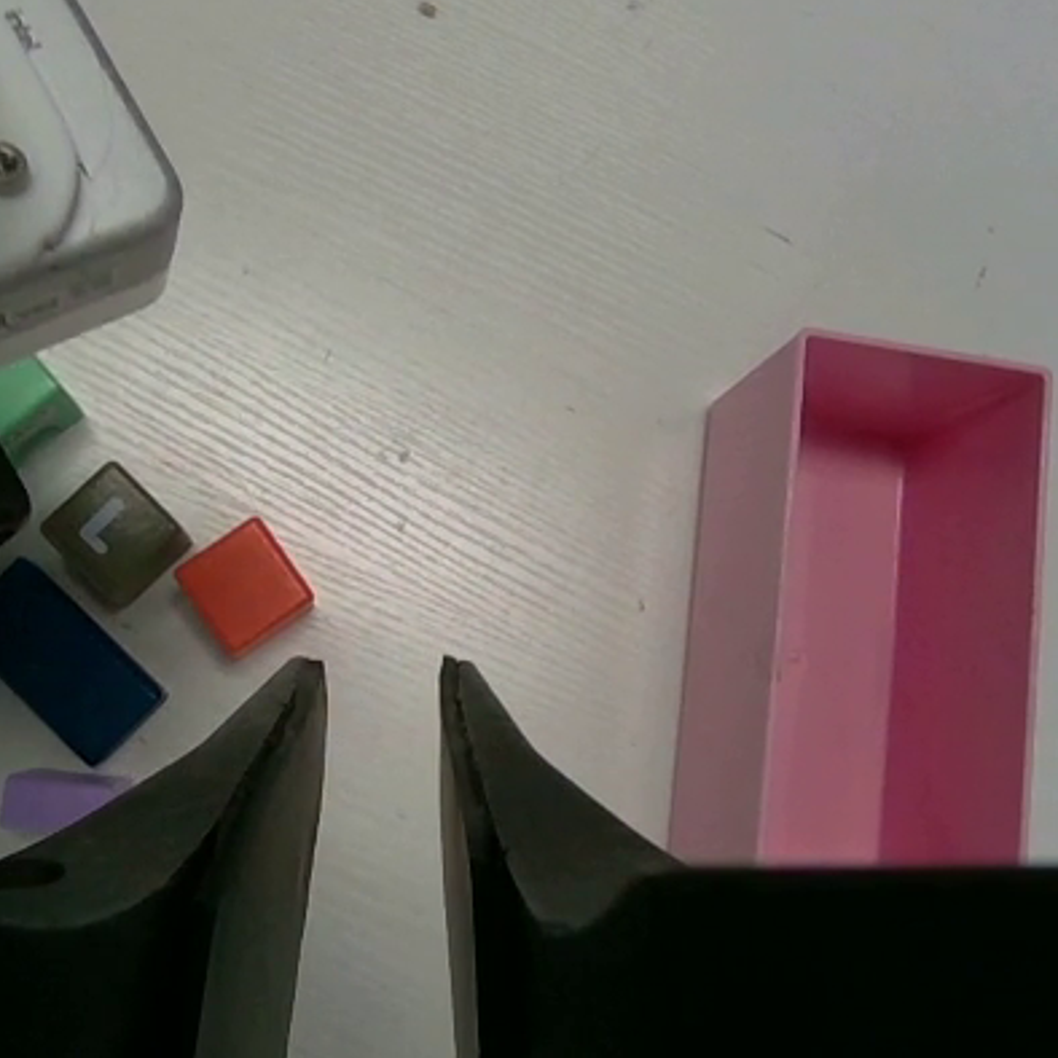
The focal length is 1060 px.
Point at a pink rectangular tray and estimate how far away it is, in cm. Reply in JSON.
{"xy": [863, 632], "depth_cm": 34.6}
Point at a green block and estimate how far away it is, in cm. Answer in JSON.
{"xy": [28, 406], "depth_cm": 30.2}
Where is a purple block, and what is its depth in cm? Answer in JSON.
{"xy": [44, 801], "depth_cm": 28.9}
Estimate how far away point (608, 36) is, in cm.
36.6
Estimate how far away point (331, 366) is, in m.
0.342
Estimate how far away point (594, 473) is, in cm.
34.6
